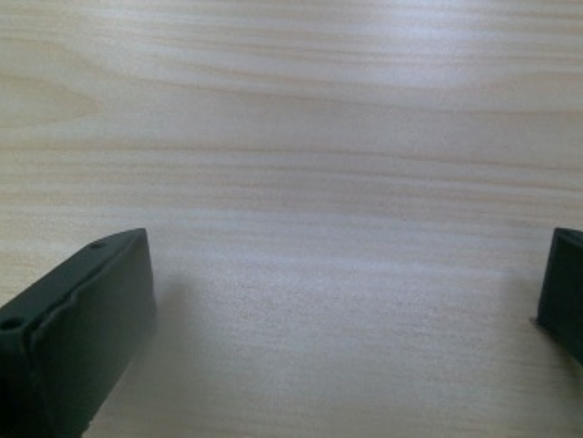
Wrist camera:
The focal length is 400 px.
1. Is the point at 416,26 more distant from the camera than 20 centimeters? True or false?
False.
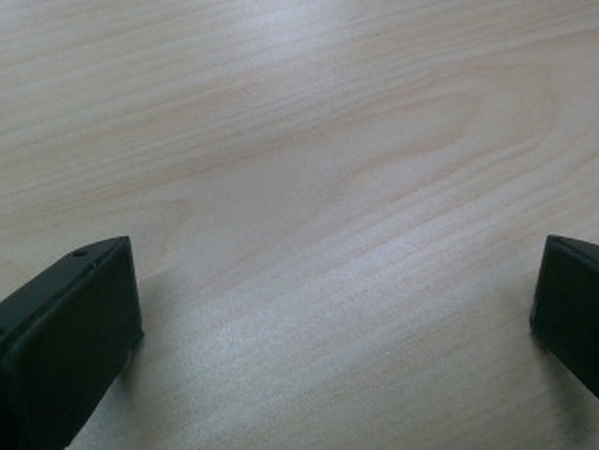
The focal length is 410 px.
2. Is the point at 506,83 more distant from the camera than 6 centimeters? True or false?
True.
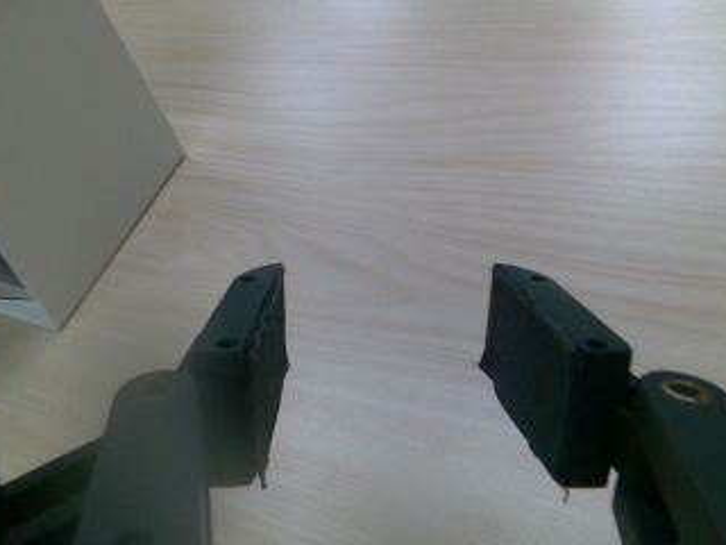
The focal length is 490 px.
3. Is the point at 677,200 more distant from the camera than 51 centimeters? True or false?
False.
